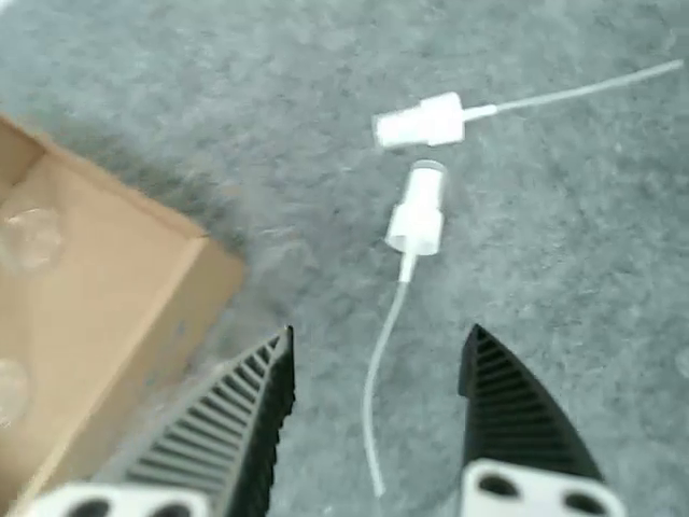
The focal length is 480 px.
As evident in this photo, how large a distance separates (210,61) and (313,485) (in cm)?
25.1

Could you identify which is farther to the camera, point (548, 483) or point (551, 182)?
point (551, 182)

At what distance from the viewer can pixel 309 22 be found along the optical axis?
0.302 metres

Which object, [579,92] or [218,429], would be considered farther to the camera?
[579,92]

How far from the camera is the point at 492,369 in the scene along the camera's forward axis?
10.9cm

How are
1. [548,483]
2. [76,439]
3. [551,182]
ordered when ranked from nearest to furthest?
[548,483] → [76,439] → [551,182]

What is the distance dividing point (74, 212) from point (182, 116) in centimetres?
8.4

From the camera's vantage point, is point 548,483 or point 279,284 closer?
point 548,483

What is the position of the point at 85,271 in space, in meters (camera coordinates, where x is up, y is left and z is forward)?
(-0.006, 0.143, 0.271)

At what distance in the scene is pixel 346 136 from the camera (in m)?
0.272

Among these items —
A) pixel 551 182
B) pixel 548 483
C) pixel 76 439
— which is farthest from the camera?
pixel 551 182

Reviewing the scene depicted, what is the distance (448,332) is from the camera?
0.747ft

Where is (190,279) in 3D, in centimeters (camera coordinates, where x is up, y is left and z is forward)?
(-0.8, 6.5, 20.5)

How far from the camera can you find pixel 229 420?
0.092m

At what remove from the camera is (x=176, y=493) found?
2.85 inches

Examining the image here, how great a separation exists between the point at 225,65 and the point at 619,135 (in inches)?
8.96

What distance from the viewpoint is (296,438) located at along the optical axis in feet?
0.741

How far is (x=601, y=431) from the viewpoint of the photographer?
20.9 centimetres

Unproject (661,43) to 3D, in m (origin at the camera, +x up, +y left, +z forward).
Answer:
(0.117, -0.171, 0.260)

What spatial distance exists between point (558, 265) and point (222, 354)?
0.548ft

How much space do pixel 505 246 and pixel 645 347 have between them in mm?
74

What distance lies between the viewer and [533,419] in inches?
3.62

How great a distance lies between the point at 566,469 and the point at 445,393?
14.3 centimetres
